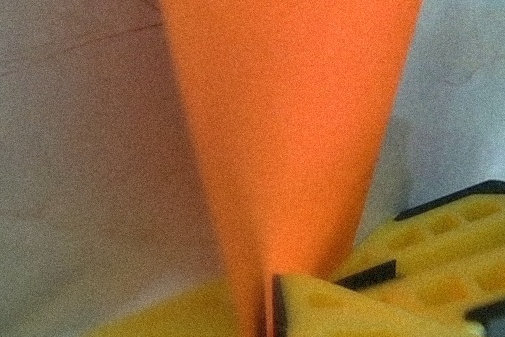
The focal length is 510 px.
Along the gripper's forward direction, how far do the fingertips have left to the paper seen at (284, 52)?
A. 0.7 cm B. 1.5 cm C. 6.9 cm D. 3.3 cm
D.
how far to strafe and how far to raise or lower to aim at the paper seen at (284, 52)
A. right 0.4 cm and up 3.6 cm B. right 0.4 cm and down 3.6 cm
A.
